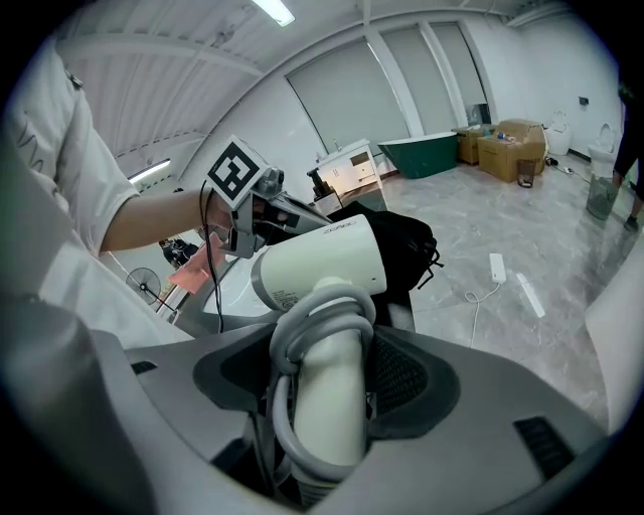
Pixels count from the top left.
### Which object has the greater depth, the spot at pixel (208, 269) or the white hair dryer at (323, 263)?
spot at pixel (208, 269)

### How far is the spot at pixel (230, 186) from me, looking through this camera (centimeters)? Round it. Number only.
15

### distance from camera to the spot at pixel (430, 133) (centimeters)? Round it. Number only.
197

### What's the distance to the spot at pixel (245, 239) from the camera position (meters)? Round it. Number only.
0.19

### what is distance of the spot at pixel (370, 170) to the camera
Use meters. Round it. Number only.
2.21

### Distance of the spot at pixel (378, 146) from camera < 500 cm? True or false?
true

